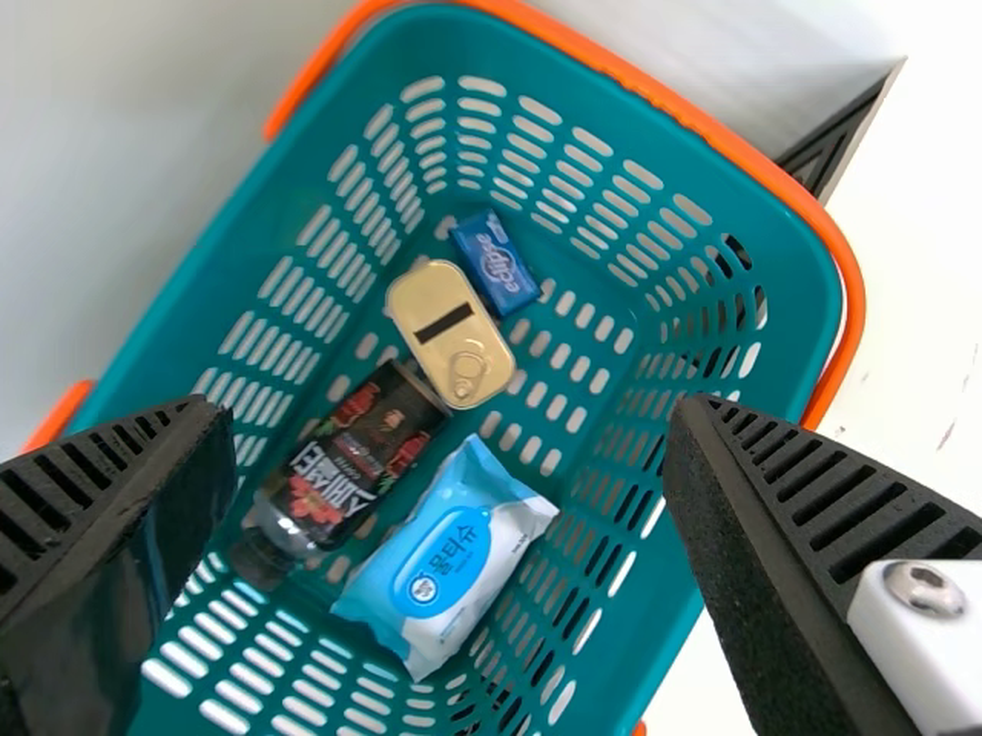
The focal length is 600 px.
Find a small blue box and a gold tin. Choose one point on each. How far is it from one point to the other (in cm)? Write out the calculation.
Small blue box: pixel (494, 262), depth ≈ 43.7 cm
Gold tin: pixel (450, 335), depth ≈ 40.5 cm
Gap in the image plane ≈ 6.2 cm
Depth gap = 43.7 - 40.5 = 3.2 cm
Total distance = sqrt(gap in the image plane^2 + depth gap^2) = sqrt(6.2^2 + 3.2^2) = 7.0 cm
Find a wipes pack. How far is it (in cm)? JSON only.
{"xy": [447, 560], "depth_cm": 38.3}
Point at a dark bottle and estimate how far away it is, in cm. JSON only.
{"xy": [350, 469], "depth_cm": 37.0}
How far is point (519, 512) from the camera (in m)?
0.401
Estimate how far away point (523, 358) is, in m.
0.456
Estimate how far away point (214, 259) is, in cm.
24.5
